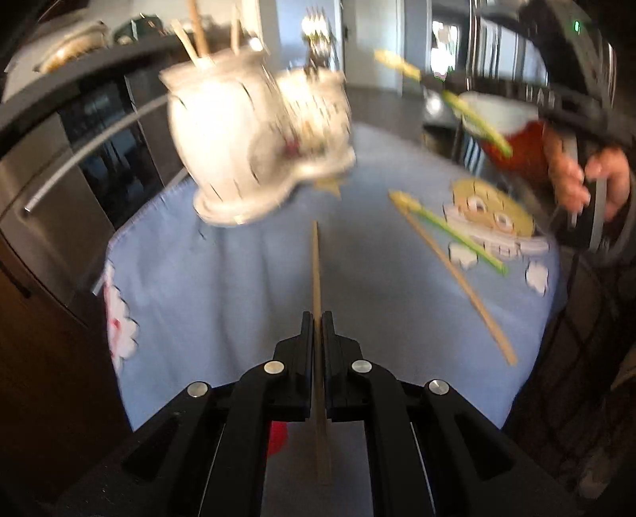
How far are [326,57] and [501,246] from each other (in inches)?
10.58

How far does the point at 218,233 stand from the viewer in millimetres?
212

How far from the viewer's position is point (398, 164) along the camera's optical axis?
0.284 m

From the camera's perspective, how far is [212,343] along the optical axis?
141 mm

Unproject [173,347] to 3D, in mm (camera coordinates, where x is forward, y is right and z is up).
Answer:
(139, -96, -59)

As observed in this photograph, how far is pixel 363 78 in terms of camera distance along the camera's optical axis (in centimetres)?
285.3

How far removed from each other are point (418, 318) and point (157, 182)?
632mm

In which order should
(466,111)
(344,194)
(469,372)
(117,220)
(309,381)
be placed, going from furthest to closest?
(117,220) → (344,194) → (466,111) → (469,372) → (309,381)

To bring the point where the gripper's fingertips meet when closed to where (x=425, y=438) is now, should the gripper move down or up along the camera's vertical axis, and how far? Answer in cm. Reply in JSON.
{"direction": "down", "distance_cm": 1.9}

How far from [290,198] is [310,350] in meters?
0.181

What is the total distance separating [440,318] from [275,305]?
114mm

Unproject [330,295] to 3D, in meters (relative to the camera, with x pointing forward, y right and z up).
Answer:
(0.168, 0.011, -0.024)

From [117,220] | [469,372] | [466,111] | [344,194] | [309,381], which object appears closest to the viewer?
[309,381]

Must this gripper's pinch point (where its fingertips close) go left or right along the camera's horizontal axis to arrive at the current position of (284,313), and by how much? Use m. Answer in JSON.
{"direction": "left", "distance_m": 0.020}

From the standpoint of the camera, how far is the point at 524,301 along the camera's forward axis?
14.7cm

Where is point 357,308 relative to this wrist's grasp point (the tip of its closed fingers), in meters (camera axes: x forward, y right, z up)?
(0.029, 0.028, 0.003)

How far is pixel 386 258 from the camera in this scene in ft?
0.611

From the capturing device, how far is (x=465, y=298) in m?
0.157

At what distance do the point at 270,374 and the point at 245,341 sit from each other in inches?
3.09

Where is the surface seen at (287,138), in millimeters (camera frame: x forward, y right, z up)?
(182, -23, 100)

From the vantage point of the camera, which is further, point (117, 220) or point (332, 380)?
point (117, 220)

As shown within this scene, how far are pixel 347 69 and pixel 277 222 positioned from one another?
3.854 meters

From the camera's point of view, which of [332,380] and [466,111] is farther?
[466,111]

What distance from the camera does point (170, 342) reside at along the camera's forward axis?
0.464ft

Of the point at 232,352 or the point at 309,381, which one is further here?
the point at 232,352

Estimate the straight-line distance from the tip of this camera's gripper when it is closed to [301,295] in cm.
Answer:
4.0

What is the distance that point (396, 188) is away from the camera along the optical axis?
24.9 centimetres
